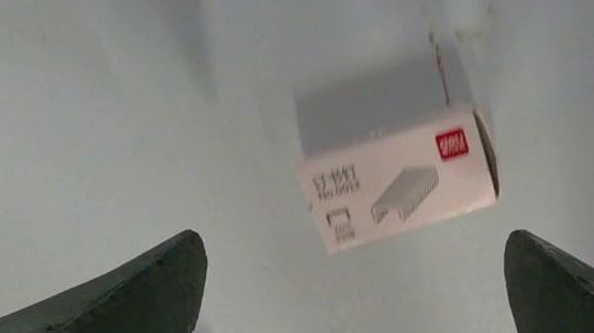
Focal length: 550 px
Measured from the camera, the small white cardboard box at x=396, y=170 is 0.166 m away.
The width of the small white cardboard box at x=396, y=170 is 0.057 m.
